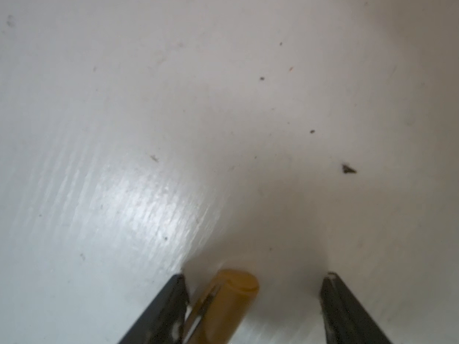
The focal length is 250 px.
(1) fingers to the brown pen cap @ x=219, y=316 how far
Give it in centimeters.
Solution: 1.4cm
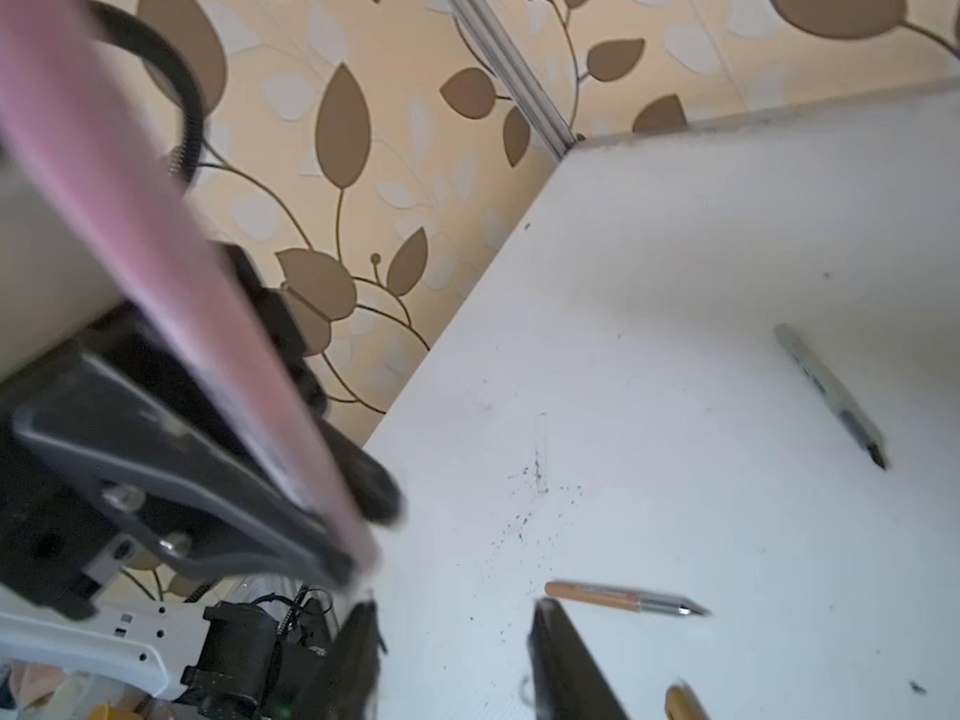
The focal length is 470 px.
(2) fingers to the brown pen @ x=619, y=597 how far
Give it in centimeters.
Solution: 30.4cm
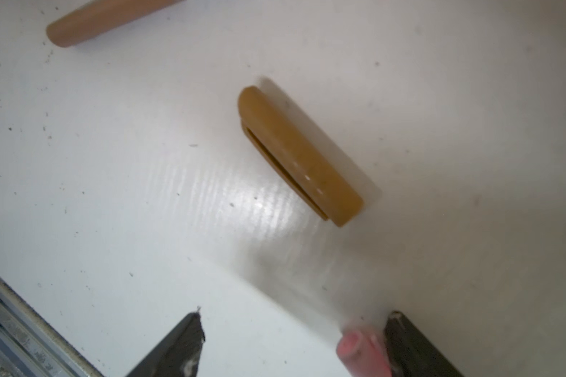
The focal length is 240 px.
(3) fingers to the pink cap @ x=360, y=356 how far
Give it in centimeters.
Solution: 2.9cm
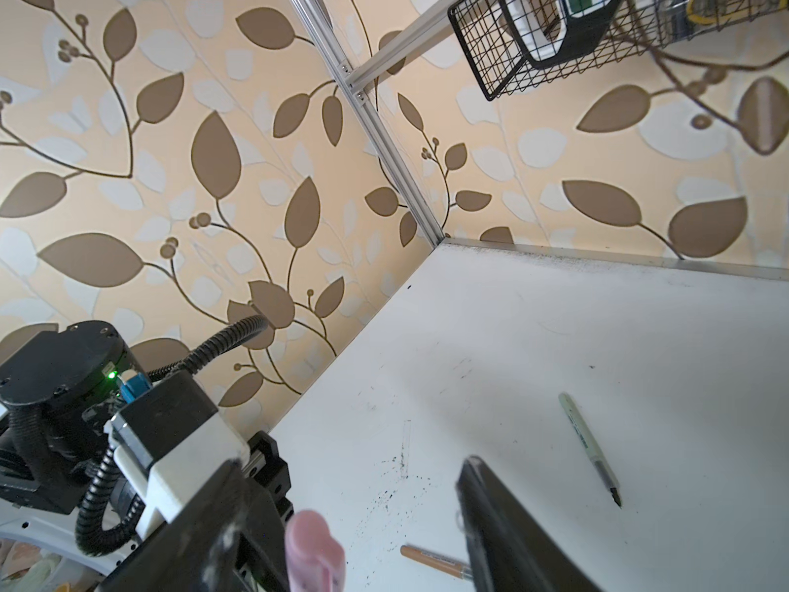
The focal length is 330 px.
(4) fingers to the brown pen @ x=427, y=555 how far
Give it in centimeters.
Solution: 39.3cm
